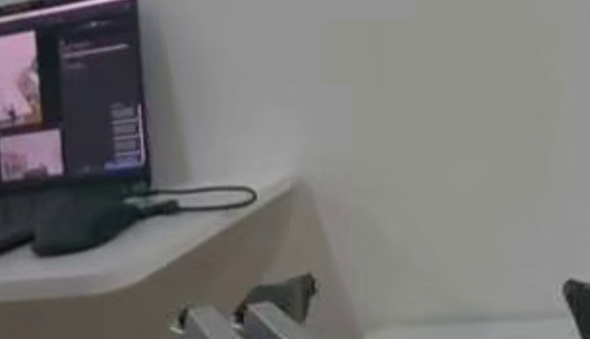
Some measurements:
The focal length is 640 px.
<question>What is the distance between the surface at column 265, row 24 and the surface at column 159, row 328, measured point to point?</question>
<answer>About 44.9 centimeters, straight-line.</answer>
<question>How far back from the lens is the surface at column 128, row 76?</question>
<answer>The depth is 85.3 centimeters.</answer>
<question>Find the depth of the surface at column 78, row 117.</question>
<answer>Roughly 88.6 centimeters.</answer>
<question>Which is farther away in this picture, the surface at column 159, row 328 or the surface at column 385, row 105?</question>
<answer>The more distant is the surface at column 159, row 328.</answer>
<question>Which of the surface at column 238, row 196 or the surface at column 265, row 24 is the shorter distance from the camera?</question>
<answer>The surface at column 238, row 196, it seems.</answer>
